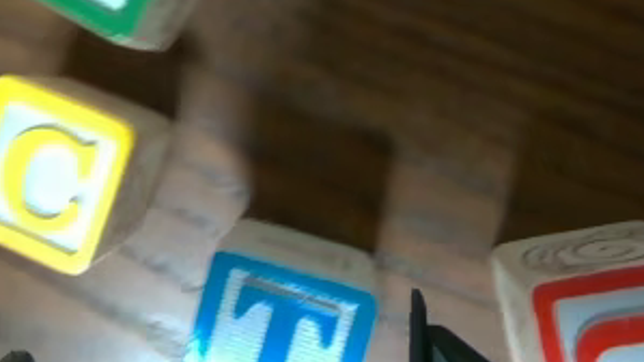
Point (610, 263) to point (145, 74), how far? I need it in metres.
0.097
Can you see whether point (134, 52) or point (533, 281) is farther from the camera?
point (134, 52)
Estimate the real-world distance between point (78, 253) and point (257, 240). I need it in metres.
0.034
